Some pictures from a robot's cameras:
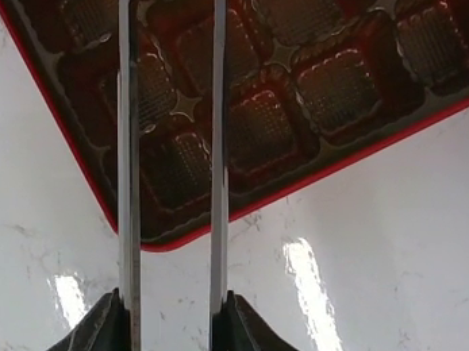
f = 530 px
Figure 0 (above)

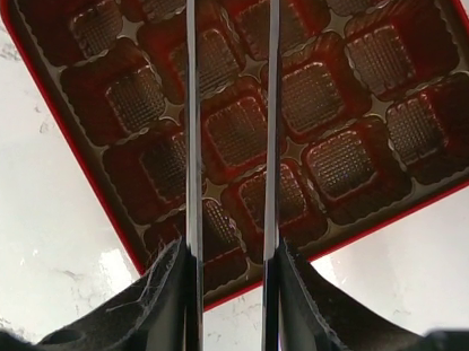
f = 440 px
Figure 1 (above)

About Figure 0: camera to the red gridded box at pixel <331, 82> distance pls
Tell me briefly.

Estimated at 25.8 centimetres.

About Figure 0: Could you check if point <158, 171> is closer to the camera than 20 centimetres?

Nope.

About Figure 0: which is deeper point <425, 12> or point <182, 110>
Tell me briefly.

Point <425, 12>, by depth.

